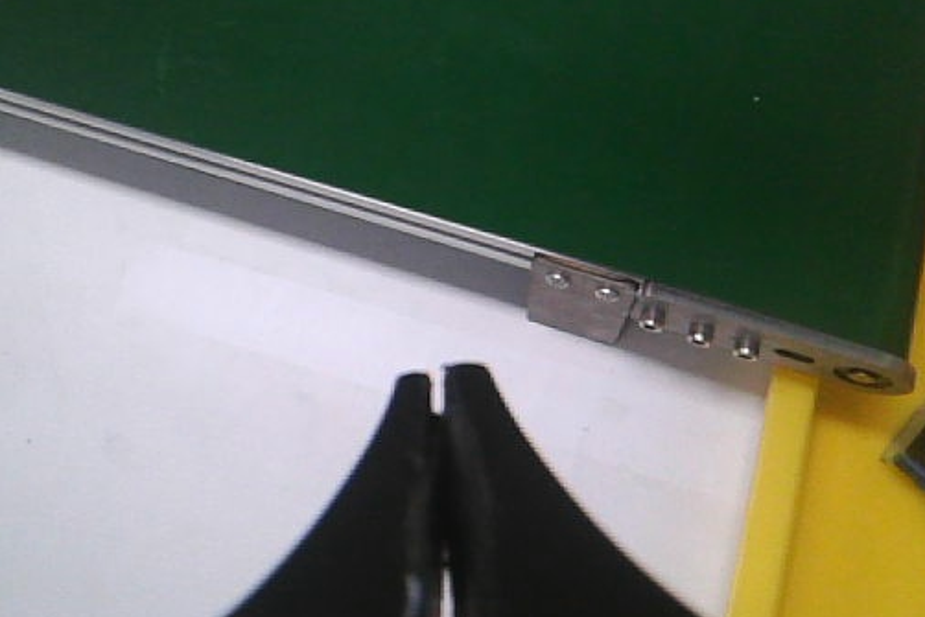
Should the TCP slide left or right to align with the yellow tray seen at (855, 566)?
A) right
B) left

A) right

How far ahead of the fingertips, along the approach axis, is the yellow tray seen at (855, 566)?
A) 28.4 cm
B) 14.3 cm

B) 14.3 cm

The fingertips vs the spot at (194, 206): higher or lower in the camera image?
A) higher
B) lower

B) lower

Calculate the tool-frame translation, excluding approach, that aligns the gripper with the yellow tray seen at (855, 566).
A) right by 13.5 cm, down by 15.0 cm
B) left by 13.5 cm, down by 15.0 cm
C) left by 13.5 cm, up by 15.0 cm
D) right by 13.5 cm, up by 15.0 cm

A) right by 13.5 cm, down by 15.0 cm

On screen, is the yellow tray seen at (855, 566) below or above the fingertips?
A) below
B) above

A) below

